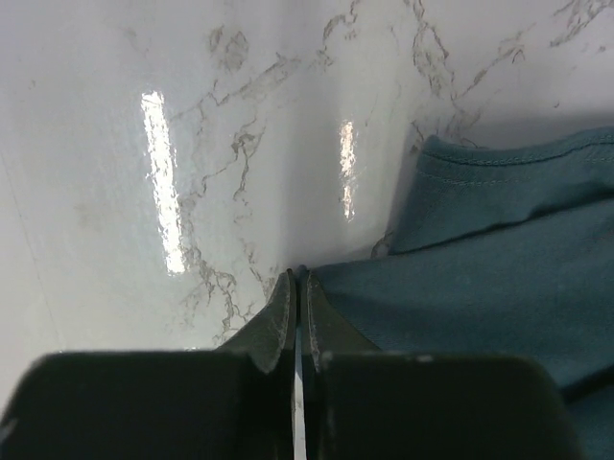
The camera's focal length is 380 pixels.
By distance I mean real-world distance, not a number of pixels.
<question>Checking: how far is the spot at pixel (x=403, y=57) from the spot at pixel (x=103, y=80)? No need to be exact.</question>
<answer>About 0.10 meters apart.</answer>
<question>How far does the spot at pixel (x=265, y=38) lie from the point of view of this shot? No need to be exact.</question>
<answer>Somewhere near 0.12 meters.</answer>
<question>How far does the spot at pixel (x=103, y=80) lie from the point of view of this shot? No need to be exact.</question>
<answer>That's 0.12 meters.</answer>
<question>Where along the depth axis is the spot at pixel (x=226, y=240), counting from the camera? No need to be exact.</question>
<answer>It's 0.14 meters away.</answer>
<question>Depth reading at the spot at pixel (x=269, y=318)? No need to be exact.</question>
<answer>The camera is 0.10 meters from the spot at pixel (x=269, y=318).</answer>
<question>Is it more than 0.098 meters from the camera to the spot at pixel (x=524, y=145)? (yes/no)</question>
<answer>Yes</answer>
